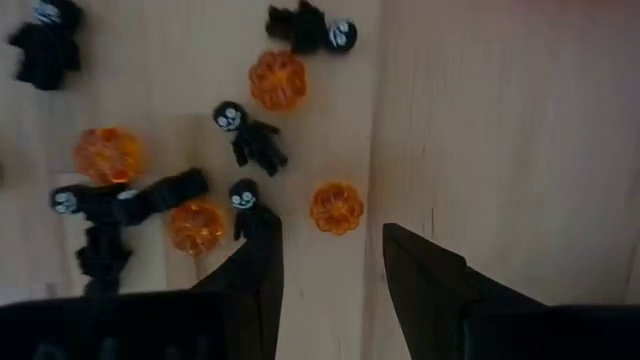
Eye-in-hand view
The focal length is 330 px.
Teleop here, how wide is the orange Halloween decoration @ (276, 74) so I can set the jaws? (Unit: inches) Answer in JSON.
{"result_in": 0.9}
From this photo, how wide is the orange pumpkin @ (107, 151)? (Unit: inches) Answer in JSON.
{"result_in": 1.0}
Measure the orange pumpkin @ (107, 151) to the orange Halloween decoration @ (276, 74), straight line. (Unit: inches) Answer in JSON.
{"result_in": 2.9}
What's the distance to the orange Halloween decoration @ (276, 74) from the camera position? (Unit: inches) Answer in JSON.
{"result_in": 5.0}
